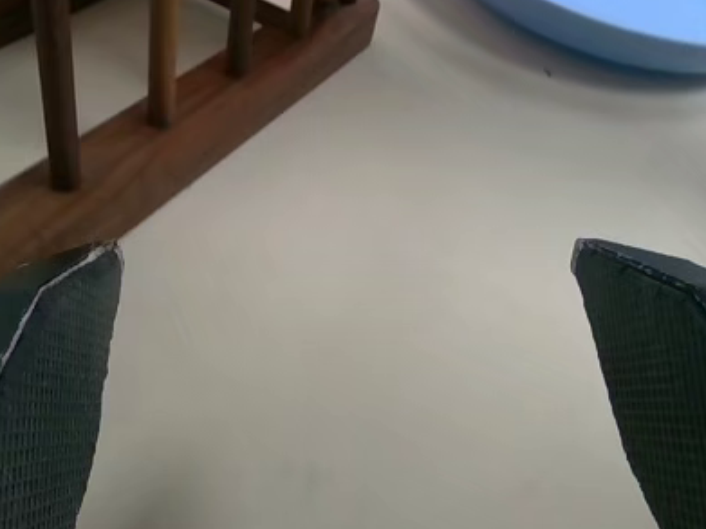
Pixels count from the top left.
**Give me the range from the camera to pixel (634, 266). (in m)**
roughly 0.092 m

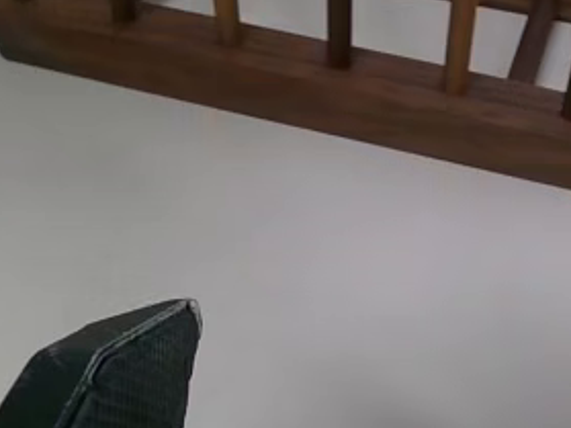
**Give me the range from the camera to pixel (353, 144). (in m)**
roughly 0.252 m

